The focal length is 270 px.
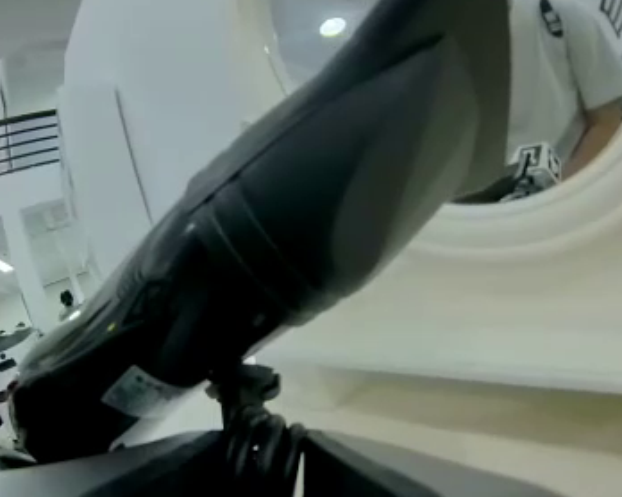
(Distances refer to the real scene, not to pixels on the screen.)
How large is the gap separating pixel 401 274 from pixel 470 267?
0.08 m

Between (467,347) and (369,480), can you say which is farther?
(467,347)

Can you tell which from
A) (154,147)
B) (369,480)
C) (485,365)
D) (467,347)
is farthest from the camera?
(154,147)

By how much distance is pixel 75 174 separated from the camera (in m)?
0.78

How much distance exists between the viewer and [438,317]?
0.28 m

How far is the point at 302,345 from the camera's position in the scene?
29.9cm

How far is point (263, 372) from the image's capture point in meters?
0.11

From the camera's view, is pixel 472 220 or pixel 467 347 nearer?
pixel 467 347

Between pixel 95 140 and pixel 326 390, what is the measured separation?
1.17 meters

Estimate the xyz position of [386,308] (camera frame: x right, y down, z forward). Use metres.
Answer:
(0.096, 0.072, 0.331)

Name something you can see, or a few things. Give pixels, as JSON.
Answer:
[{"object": "dryer", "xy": [301, 227]}, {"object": "tabletop", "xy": [621, 422]}]

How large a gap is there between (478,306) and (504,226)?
0.276 feet

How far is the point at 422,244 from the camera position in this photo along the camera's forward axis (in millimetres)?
281

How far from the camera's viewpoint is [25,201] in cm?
206.3

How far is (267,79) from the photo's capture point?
0.38 metres

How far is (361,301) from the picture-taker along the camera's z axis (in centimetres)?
35.9

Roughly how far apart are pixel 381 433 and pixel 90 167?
1185 mm

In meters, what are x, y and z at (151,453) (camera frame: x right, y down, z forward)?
(-0.048, 0.063, 0.059)
